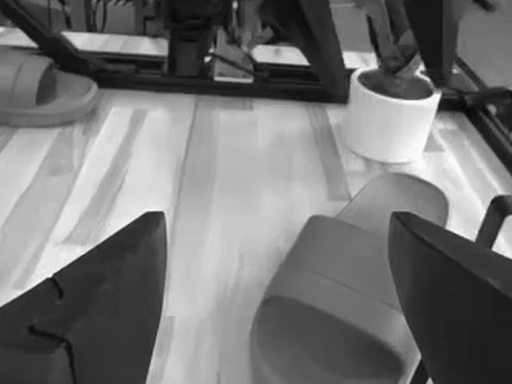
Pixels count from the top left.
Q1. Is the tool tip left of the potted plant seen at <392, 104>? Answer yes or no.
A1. Yes

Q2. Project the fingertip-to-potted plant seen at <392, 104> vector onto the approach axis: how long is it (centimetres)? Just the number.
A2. 39.7

